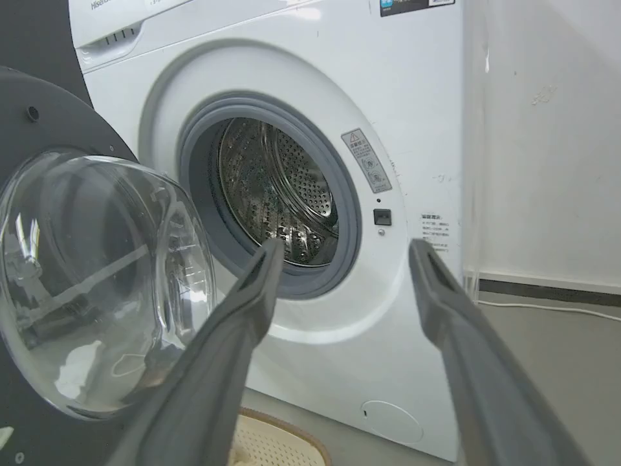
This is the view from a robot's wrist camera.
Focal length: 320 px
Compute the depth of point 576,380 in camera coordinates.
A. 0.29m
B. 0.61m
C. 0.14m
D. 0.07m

B

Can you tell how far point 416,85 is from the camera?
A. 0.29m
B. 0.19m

A

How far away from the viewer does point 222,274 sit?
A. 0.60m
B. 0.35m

A

